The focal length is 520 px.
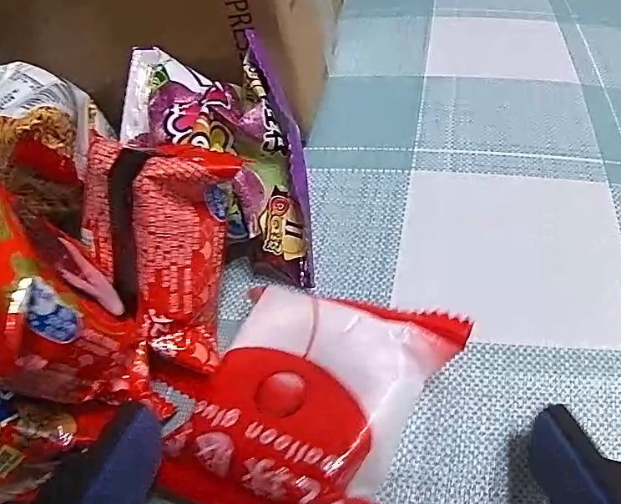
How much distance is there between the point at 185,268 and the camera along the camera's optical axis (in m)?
0.146

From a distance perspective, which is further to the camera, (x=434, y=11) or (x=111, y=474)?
(x=434, y=11)

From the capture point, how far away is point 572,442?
0.093 m

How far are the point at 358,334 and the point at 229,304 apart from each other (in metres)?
0.054

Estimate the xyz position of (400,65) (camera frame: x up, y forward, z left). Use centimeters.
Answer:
(10.4, 26.9, -4.9)

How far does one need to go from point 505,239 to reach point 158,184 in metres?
0.119

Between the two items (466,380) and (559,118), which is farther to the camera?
(559,118)

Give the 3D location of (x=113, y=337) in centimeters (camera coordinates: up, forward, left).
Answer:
(-2.2, 12.8, 5.3)

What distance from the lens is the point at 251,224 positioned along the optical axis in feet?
0.571

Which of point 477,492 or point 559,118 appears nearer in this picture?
point 477,492

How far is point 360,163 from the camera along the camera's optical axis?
0.217m

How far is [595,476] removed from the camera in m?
0.079

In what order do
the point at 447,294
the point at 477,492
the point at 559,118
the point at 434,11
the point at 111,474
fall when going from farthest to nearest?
the point at 434,11
the point at 559,118
the point at 447,294
the point at 477,492
the point at 111,474

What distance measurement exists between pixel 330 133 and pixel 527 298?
12.2 centimetres

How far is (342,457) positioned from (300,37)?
16.9 cm

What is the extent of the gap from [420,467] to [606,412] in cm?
5.8

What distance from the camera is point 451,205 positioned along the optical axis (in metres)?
0.191

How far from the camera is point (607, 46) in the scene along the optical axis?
0.842 feet

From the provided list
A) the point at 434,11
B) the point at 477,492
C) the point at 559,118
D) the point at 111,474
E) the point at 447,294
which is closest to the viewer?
the point at 111,474

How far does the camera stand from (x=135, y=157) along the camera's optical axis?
145 millimetres

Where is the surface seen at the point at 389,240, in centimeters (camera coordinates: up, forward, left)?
(0.4, 18.5, -2.9)

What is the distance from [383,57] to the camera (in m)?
0.278

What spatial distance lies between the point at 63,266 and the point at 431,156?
152 mm
